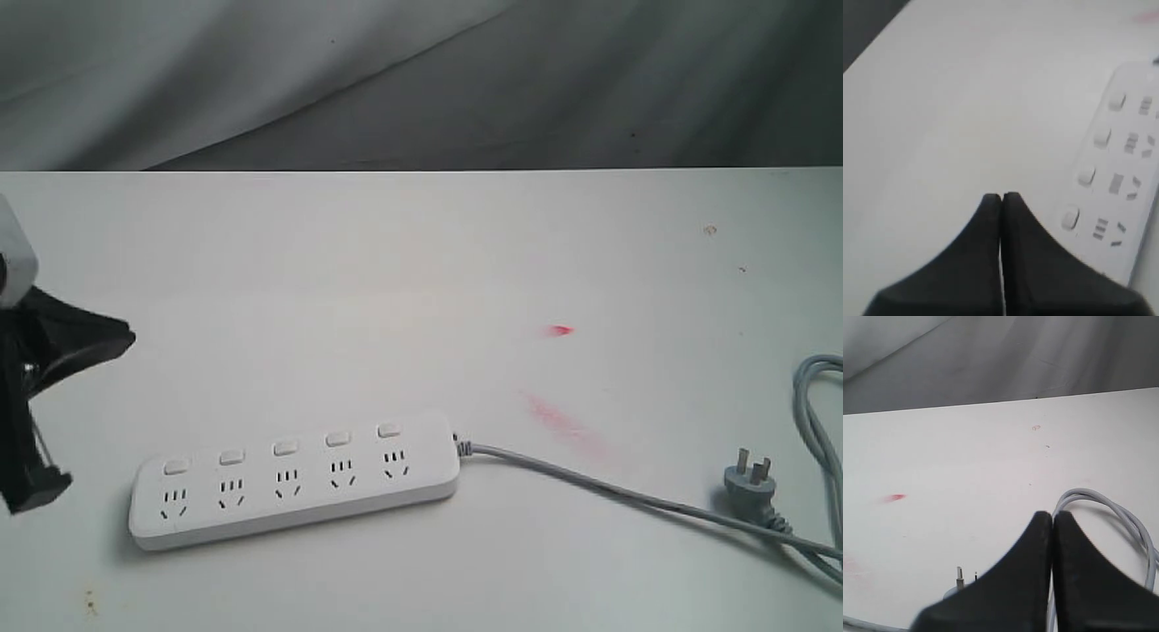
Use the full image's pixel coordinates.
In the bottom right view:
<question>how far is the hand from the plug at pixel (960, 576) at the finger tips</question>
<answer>Roughly 18.6 cm</answer>
